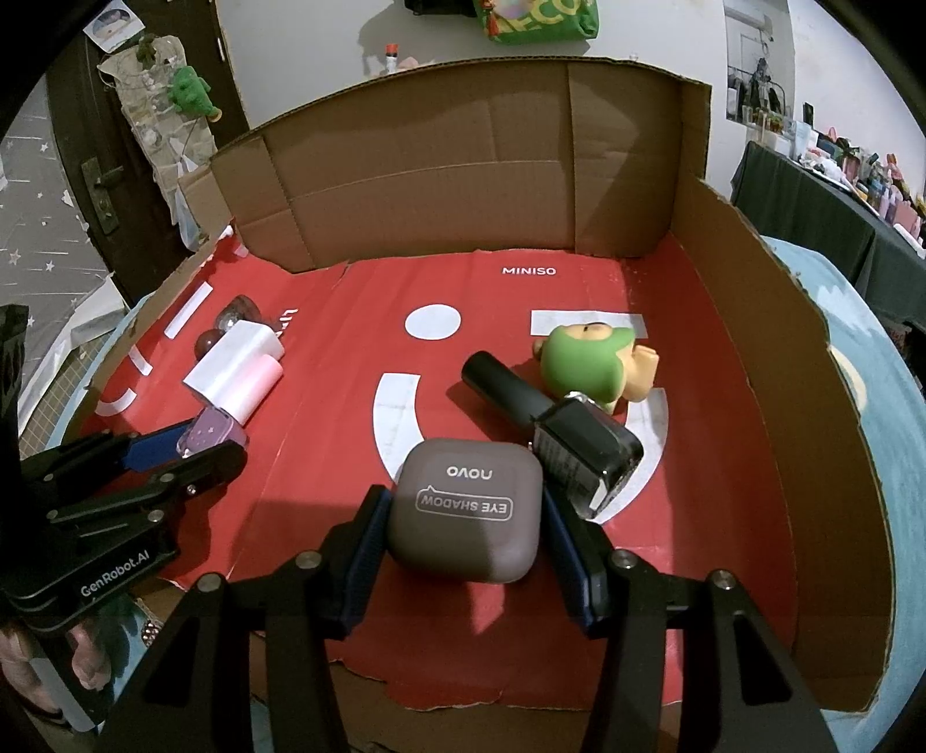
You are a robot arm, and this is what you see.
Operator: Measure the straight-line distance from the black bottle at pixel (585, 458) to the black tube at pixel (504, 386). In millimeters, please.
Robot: The black bottle at pixel (585, 458) and the black tube at pixel (504, 386) are 45 mm apart.
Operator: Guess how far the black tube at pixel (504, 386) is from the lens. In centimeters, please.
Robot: The z-distance from the camera to the black tube at pixel (504, 386) is 13.3 cm.
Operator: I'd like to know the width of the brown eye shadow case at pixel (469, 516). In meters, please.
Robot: Side to side, the width of the brown eye shadow case at pixel (469, 516) is about 0.047 m.
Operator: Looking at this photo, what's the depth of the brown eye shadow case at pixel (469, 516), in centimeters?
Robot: Looking through the camera, the brown eye shadow case at pixel (469, 516) is about 10.3 cm away.
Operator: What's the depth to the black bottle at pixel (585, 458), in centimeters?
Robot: The z-distance from the camera to the black bottle at pixel (585, 458) is 10.0 cm.
